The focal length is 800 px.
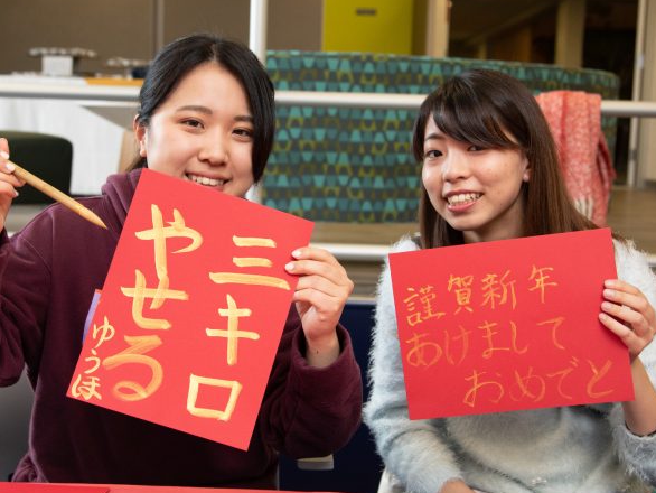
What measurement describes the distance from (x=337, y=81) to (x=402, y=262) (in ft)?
6.92

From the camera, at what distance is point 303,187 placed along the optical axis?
2.91m

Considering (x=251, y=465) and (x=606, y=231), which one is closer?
(x=606, y=231)

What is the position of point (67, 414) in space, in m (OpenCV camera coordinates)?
(-0.30, 0.19, 0.92)

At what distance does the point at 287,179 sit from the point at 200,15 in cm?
448

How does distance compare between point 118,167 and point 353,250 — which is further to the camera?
point 118,167

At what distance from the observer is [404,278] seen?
0.77 meters

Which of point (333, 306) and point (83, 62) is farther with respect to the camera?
point (83, 62)

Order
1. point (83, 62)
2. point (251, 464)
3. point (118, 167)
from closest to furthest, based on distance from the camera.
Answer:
point (251, 464) → point (118, 167) → point (83, 62)

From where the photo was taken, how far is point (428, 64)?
289 cm

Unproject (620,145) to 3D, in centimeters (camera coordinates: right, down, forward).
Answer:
(303, -105, 844)

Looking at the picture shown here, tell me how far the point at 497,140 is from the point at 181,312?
1.81 ft

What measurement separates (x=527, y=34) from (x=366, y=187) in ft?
38.3

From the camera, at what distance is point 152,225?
647 mm

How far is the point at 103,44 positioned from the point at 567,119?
603 centimetres

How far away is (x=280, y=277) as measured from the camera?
0.66 metres

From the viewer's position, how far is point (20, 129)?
4.38 m

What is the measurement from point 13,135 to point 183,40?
283 cm

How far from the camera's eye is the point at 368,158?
2957mm

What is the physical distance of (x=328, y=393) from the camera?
0.81 metres

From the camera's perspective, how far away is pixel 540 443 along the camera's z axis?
1033 millimetres

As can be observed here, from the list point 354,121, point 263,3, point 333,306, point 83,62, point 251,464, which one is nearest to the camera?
point 333,306

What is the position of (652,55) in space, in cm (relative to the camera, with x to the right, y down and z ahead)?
(303, -179, 760)
